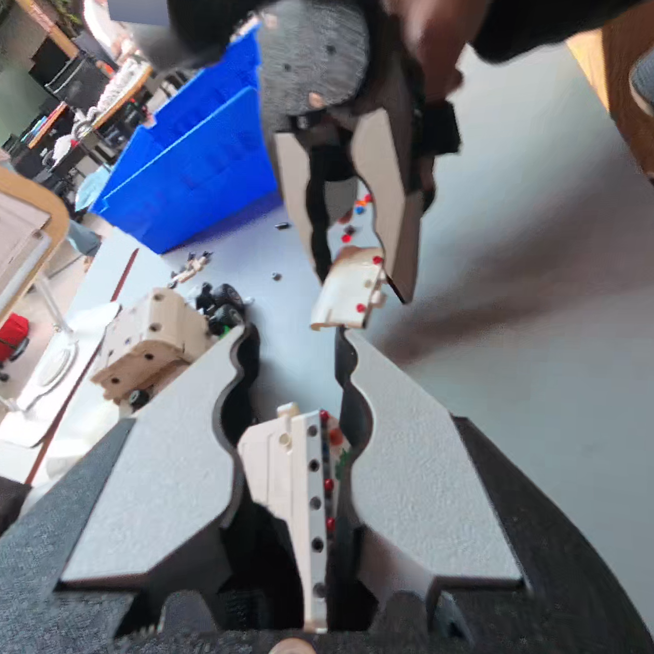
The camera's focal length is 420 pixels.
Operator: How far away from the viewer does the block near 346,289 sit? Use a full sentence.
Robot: The z-distance from the camera to the block near 346,289 is 0.269 m.
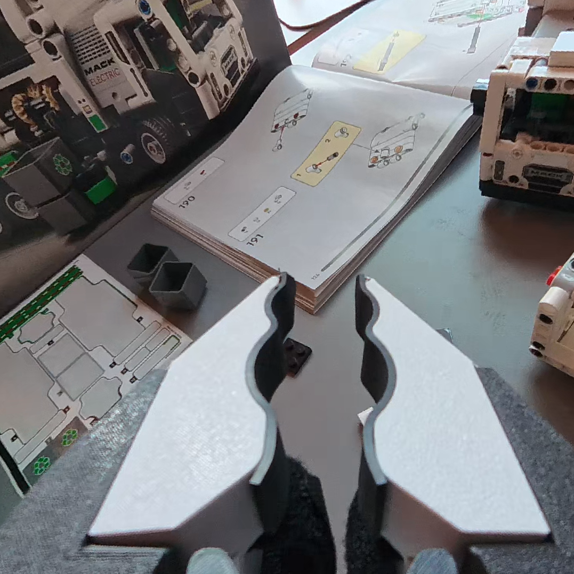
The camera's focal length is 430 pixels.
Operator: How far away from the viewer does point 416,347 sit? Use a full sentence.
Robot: The z-distance from the camera to point 416,347 is 0.098 m.
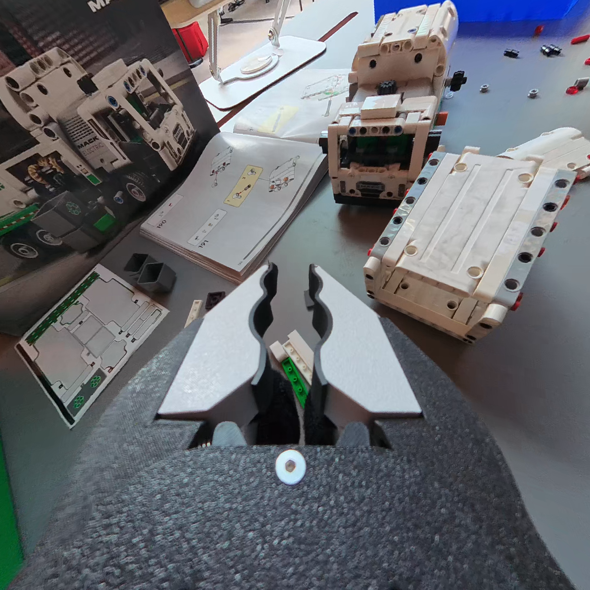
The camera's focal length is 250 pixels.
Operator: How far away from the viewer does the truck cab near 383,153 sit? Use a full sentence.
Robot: The z-distance from the camera to the truck cab near 383,153 is 0.196 m.
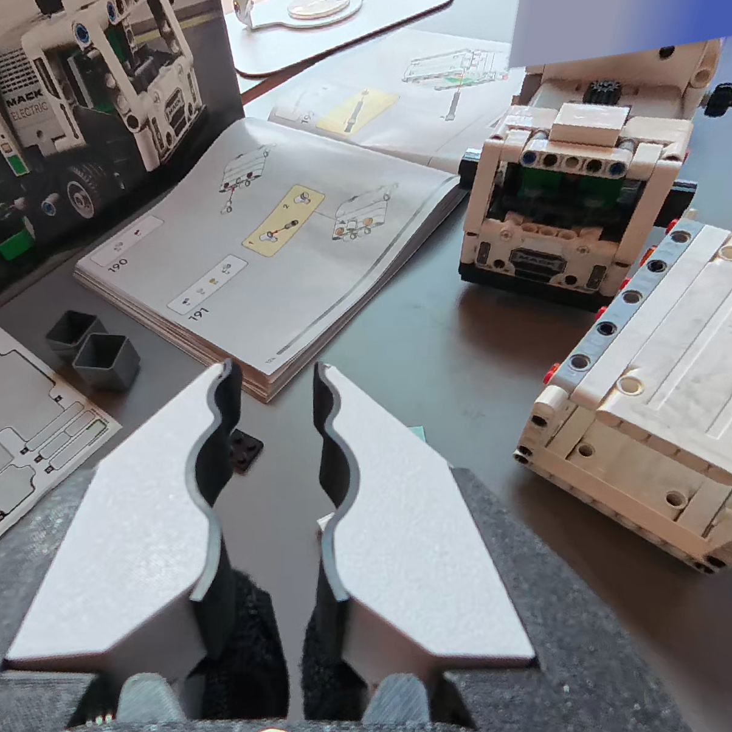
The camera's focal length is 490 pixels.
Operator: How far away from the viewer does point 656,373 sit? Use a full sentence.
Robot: The z-distance from the camera to point 656,373 is 0.172 m.
